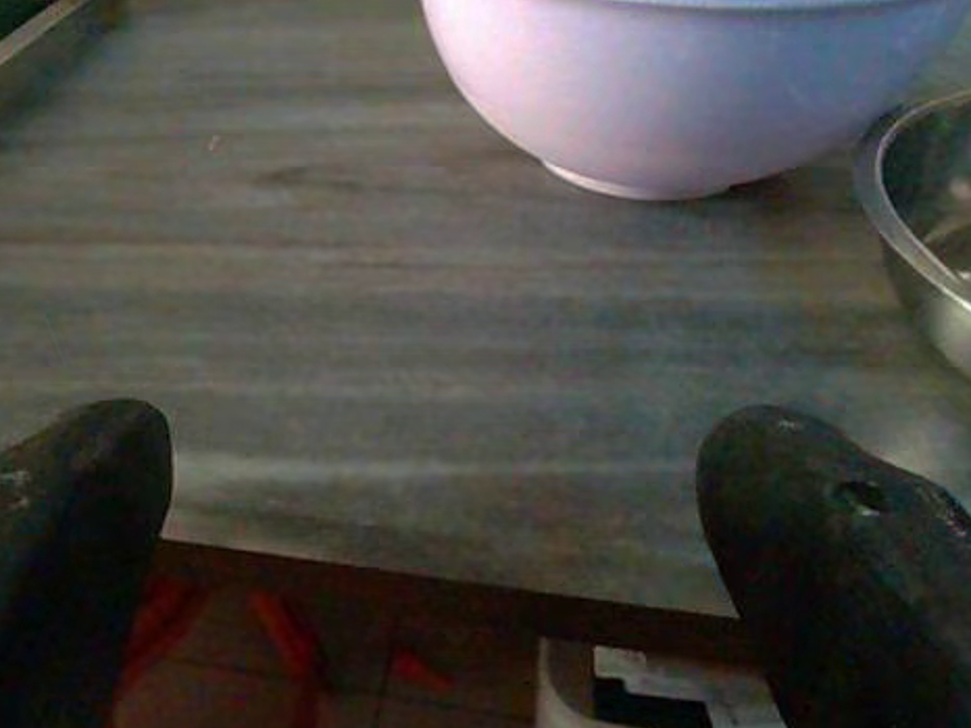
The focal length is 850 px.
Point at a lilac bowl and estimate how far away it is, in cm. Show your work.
Pixel: (667, 51)
Endpoints: (438, 50), (936, 50)
Apparent span = 936 − 438 = 498 px
True span ≈ 10.4 cm
Distance = focal length × true span ÷ apparent span = 850 × 10.4 ÷ 498 = 17.8 cm
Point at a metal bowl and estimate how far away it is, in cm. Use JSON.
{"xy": [951, 172], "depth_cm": 19.5}
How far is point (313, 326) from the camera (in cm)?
18.7
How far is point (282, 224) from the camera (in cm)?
21.8
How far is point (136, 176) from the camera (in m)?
0.241
